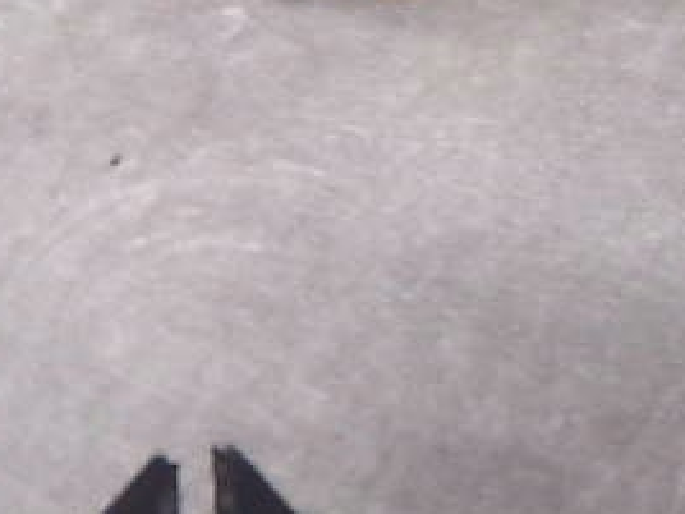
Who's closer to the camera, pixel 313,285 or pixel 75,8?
Pixel 313,285.
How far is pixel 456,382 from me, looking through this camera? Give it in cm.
About 23 cm.
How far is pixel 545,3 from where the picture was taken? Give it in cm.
Estimated at 27 cm.
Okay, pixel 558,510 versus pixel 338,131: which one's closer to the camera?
Looks like pixel 558,510.
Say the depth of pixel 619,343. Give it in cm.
Maybe 23 cm.
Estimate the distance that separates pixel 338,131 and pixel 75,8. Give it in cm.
Straight line: 8 cm.
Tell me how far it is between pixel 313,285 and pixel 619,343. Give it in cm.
Roughly 6 cm in a straight line.
